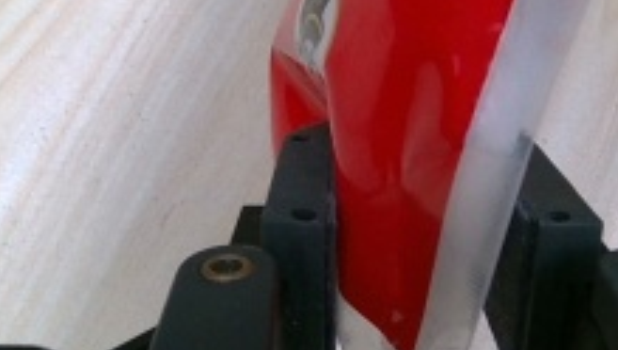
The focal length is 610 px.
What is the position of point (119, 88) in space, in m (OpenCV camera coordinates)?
(-0.065, -0.030, 0.220)

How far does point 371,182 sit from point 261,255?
0.058 feet

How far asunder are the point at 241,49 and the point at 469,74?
0.553 ft

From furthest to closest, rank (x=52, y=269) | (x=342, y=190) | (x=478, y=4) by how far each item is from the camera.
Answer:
(x=52, y=269) → (x=342, y=190) → (x=478, y=4)

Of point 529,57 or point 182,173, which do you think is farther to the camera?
point 182,173

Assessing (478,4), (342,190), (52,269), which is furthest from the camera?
(52,269)

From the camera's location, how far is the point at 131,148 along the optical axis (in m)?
0.215

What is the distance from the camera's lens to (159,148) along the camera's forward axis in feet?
0.707

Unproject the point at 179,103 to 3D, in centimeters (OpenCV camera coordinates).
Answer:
(-4.5, -2.5, 22.1)

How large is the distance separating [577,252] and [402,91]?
0.105 feet

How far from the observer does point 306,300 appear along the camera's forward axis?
0.084 metres

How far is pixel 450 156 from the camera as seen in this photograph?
2.86 inches

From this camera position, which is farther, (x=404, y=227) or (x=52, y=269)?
(x=52, y=269)

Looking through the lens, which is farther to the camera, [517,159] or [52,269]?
[52,269]

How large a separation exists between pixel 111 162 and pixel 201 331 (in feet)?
0.523

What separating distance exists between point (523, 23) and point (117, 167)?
0.562 ft

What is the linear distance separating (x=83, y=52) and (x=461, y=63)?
0.602ft

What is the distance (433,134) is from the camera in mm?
74

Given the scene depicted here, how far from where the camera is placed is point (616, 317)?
0.220 ft

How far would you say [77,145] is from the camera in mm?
214

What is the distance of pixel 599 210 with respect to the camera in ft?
0.733

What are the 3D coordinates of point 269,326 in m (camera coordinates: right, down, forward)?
(-0.004, 0.016, 0.066)

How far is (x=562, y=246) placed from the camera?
79 millimetres
